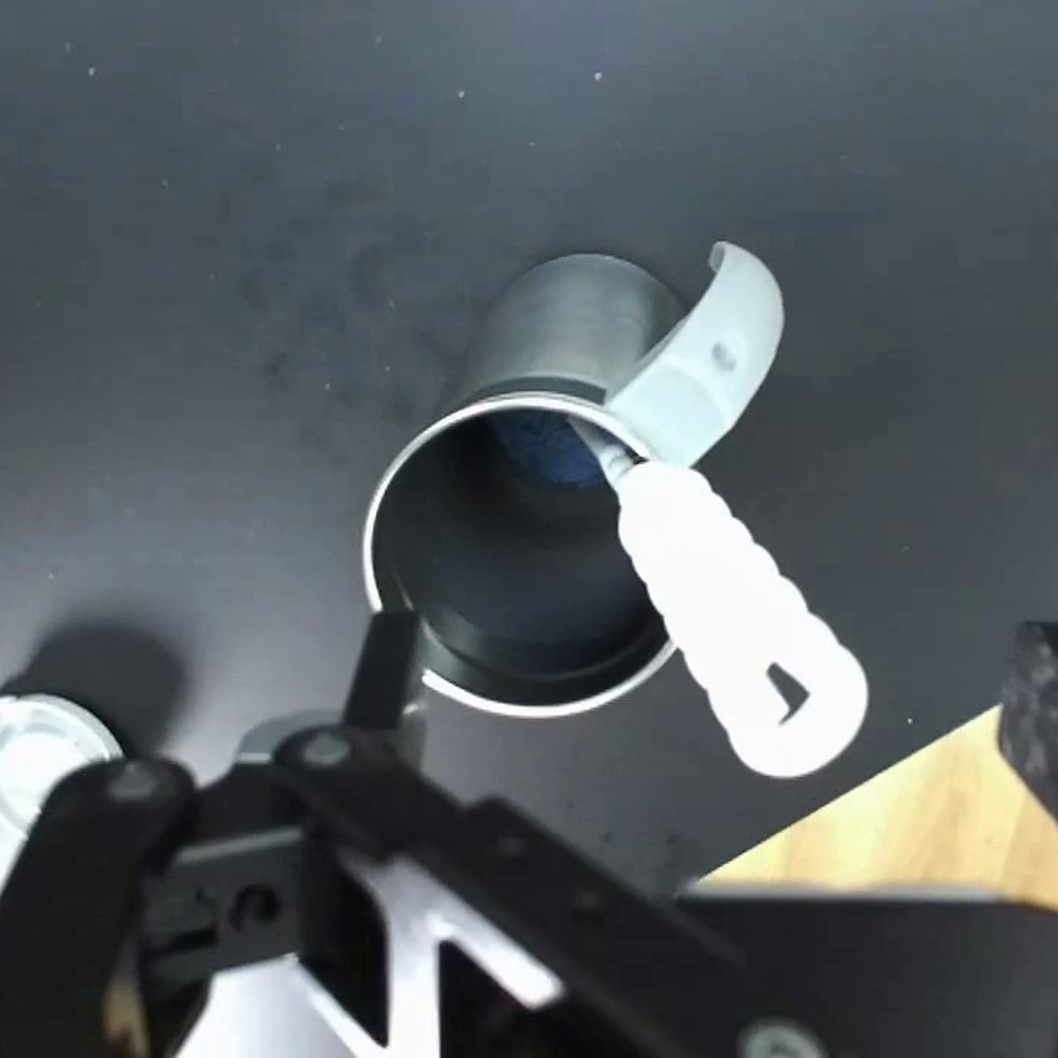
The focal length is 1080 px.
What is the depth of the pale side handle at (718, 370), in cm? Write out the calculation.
Physical span: about 2.7 cm
Edge pixels: (667, 334), (754, 396)
Apparent span = sqrt((754 - 667)^2 + (396 - 334)^2) = 107 px
Distance = focal length * physical span / apparent span = 1080 * 2.7 / 107 = 27.3 cm
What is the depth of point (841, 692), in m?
0.156
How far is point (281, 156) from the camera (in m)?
0.461
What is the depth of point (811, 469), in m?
0.483
